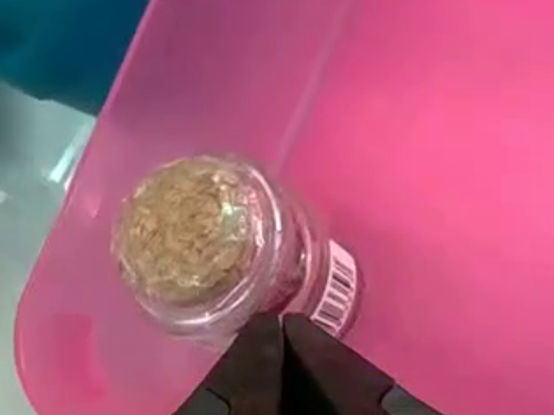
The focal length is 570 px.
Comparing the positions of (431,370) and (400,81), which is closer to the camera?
(431,370)

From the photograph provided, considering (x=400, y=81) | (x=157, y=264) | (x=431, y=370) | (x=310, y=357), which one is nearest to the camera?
(x=310, y=357)

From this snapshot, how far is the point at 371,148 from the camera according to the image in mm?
159

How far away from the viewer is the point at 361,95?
164mm

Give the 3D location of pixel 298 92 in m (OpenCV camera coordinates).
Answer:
(0.006, -0.033, 0.169)

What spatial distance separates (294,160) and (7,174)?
4.60 inches

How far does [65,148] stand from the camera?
20.4 centimetres

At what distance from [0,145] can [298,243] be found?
15.7 centimetres

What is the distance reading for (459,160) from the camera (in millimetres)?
150

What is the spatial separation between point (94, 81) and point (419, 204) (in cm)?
9.7

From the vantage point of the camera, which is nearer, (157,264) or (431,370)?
(157,264)

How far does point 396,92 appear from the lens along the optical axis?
0.16 metres

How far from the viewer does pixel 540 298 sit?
0.446 feet

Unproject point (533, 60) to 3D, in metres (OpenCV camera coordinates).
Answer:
(0.064, -0.037, 0.151)

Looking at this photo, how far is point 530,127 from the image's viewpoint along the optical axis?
0.480 feet

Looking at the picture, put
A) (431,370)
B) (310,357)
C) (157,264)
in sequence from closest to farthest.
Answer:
(310,357) < (157,264) < (431,370)

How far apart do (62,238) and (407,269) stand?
85mm

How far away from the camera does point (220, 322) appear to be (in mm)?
103

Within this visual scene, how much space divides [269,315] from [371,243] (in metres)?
0.06

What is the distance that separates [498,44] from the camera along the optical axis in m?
0.15

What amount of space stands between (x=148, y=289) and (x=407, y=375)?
0.07 m

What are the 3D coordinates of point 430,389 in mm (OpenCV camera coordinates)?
(37, 45, 140)

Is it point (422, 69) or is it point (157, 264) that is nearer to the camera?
point (157, 264)
